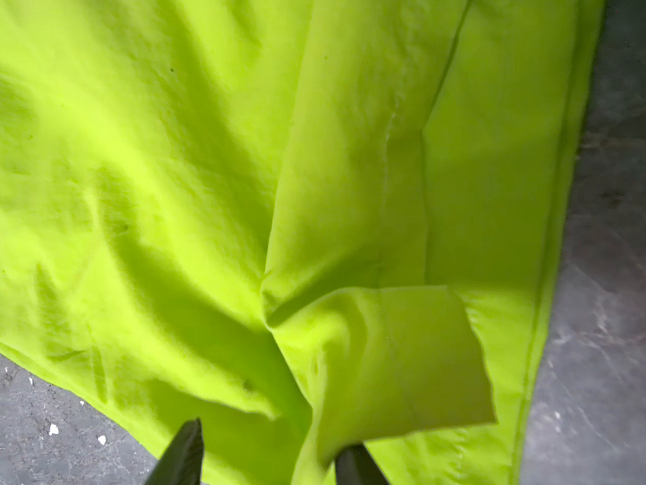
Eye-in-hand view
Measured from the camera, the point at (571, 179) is 0.134 metres away.
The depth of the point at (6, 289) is 0.184 metres.
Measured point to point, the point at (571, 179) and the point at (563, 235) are 0.018 metres apart.
